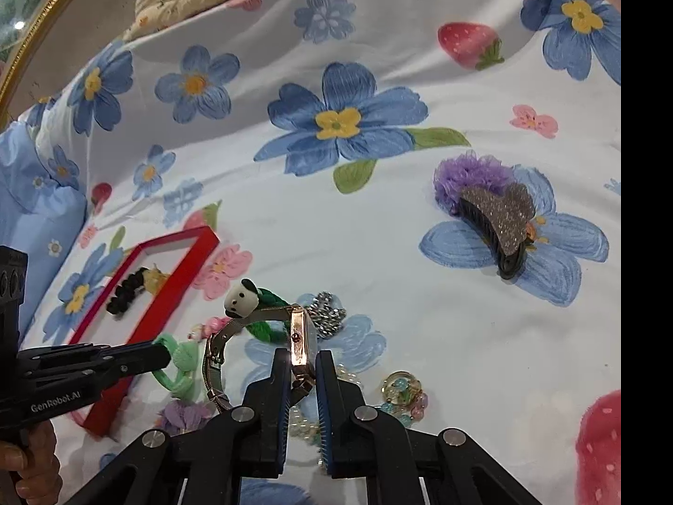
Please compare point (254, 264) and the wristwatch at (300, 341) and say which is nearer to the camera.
wristwatch at (300, 341)

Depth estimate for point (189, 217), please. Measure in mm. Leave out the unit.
458

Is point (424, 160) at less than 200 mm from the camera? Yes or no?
No.

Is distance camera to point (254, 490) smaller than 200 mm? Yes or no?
Yes.

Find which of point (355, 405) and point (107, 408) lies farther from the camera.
point (107, 408)

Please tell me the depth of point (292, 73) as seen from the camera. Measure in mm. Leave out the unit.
453

